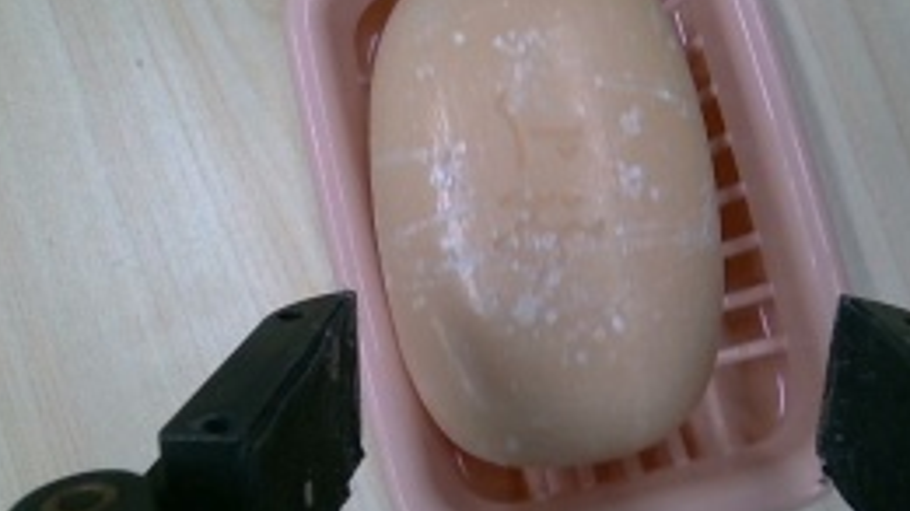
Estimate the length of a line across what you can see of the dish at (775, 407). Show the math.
True size ≈ 8.5 cm
Opposite edges: (335, 268), (805, 156)
Size in pixels = sqrt((805 - 335)^2 + (268 - 156)^2) = 483 px
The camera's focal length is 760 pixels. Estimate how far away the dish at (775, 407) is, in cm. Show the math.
Depth = focal length * true size / size in pixels = 760 * 8.5 / 483 = 13.4 cm
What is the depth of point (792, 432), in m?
0.135
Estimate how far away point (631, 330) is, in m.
0.121
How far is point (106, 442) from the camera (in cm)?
16.7
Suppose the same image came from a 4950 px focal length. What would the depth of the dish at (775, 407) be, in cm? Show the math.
Depth = focal length * true size / size in pixels = 4950 * 8.5 / 483 = 87.1 cm
